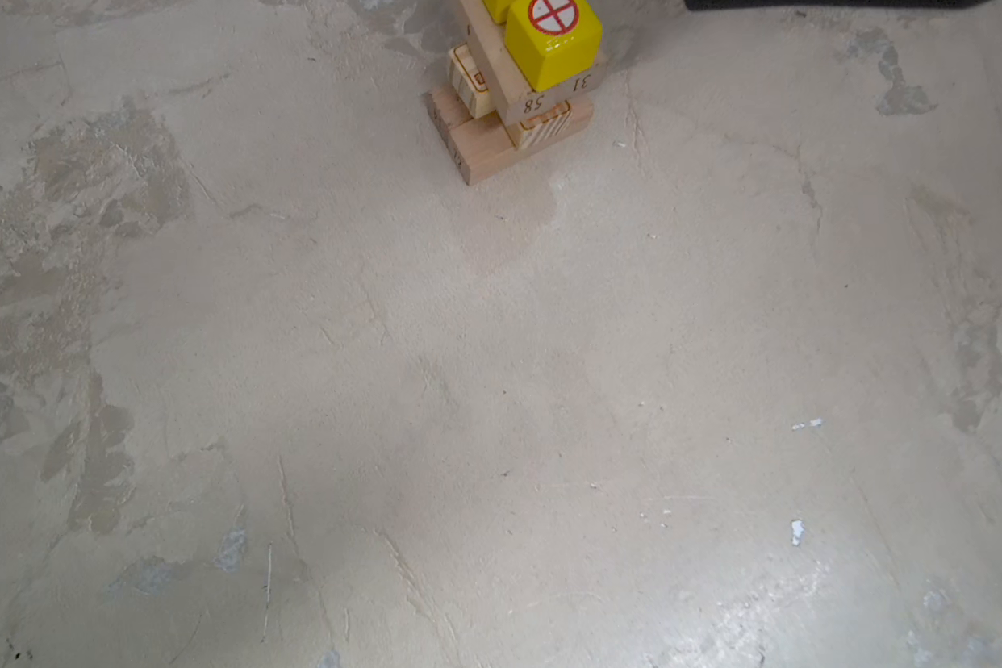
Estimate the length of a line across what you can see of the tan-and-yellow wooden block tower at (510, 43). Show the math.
Real size ≈ 6.9 cm
Edge pixels: (448, 73), (589, 6)
Size in pixels = √((589 - 448)² + (73 - 6)²) = 156 px
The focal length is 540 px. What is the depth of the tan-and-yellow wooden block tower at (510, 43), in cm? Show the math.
Depth = focal length × real size / size in pixels = 540 × 6.9 / 156 = 23.9 cm
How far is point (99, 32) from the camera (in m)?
0.314
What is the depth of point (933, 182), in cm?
29.5
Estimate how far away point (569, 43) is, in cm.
22.4
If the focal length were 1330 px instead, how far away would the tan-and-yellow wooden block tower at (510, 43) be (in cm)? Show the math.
Depth = focal length × real size / size in pixels = 1330 × 6.9 / 156 = 58.8 cm
